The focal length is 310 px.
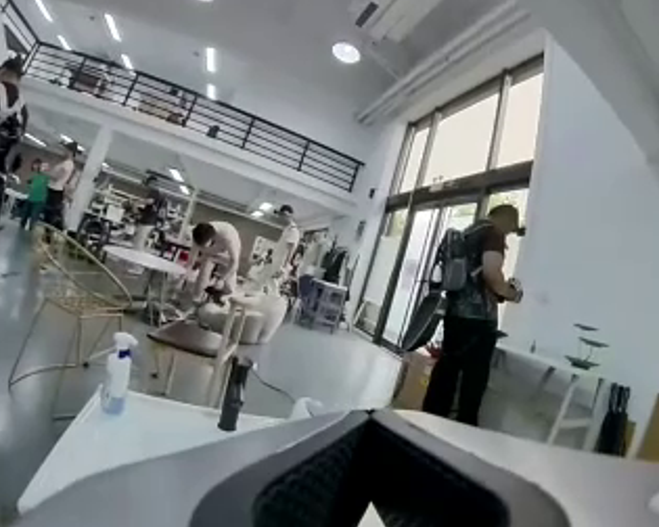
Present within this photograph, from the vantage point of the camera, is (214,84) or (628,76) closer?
(628,76)

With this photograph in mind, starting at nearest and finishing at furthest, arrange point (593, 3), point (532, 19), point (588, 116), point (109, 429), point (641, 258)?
point (109, 429)
point (593, 3)
point (641, 258)
point (588, 116)
point (532, 19)

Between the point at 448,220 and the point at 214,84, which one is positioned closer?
the point at 448,220

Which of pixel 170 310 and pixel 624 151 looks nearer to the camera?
pixel 624 151

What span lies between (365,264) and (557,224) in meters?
3.832

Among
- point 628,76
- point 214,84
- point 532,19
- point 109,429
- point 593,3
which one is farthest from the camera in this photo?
point 214,84

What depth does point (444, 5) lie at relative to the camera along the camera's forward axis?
3744mm

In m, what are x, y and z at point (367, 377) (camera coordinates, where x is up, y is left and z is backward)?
(-1.144, -0.360, -3.031)

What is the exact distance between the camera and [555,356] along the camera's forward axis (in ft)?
6.655

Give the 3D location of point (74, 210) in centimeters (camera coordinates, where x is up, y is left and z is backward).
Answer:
(89.2, 448.3, -476.1)

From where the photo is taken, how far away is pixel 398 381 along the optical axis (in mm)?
2660

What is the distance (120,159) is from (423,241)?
20.676ft

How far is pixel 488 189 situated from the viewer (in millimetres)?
3579

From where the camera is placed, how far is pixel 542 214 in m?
2.448

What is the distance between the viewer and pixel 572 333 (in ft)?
6.404

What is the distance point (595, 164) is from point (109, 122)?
283.26 inches

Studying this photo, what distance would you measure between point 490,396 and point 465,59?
4733 mm

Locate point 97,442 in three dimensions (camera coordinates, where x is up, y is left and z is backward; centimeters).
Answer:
(-31.2, 41.2, -45.4)

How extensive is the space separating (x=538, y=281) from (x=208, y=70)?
7.422 meters

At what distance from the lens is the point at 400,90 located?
5.409 meters

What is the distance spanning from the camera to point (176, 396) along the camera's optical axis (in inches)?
63.06

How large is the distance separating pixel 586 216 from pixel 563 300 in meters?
0.720

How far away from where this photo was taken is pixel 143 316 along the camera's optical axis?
2732 millimetres
